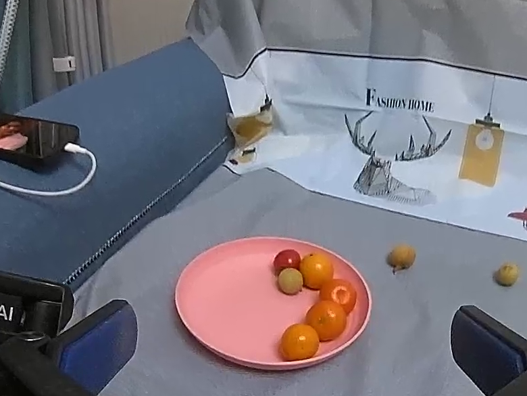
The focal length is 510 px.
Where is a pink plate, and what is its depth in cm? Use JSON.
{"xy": [226, 304], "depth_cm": 51.6}
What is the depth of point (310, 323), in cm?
47.3
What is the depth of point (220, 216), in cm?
65.8
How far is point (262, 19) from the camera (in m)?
0.834
